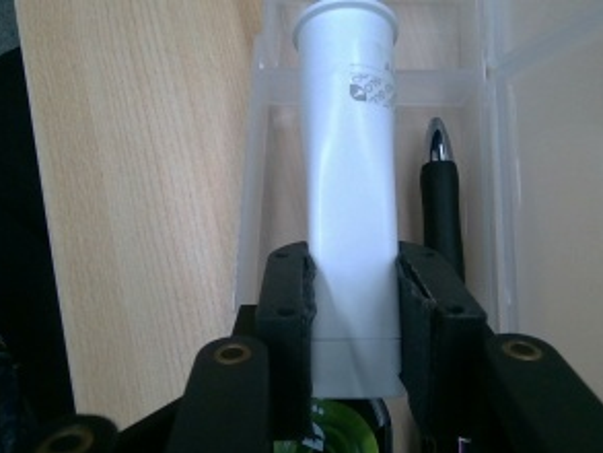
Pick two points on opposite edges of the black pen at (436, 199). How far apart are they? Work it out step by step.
True span ≈ 1.1 cm
Opposite edges: (423, 200), (458, 198)
Apparent span = √((458 - 423)² + (200 - 198)²) = 35 px
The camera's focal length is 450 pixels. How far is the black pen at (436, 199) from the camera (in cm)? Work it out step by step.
Distance from the camera = focal length · true span / apparent span = 450 · 1.1 / 35 = 14.1 cm
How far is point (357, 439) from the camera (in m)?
0.112
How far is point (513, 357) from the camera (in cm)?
7.0
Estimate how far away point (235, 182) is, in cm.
15.1
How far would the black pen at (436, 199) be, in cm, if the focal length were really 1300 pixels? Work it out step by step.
Distance from the camera = focal length · true span / apparent span = 1300 · 1.1 / 35 = 40.9 cm
